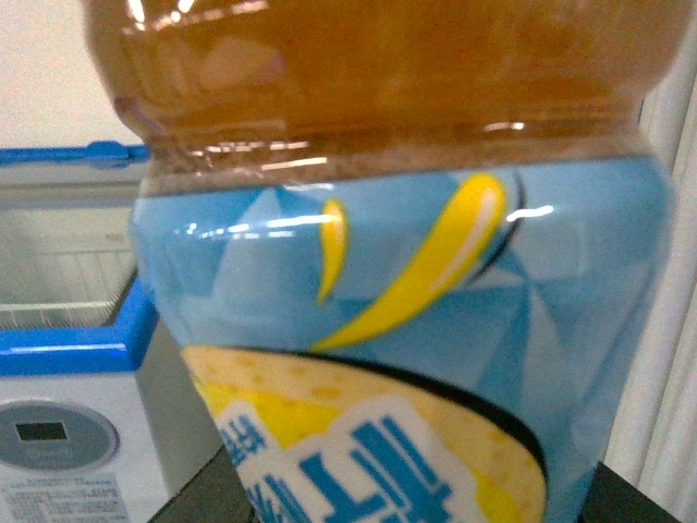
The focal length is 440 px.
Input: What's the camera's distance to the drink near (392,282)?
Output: Somewhere near 15.5 cm.
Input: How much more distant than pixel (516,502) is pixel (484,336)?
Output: 3.5 cm.
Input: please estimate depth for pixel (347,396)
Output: About 9.5 cm from the camera.
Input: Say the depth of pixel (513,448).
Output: Approximately 8.7 cm.
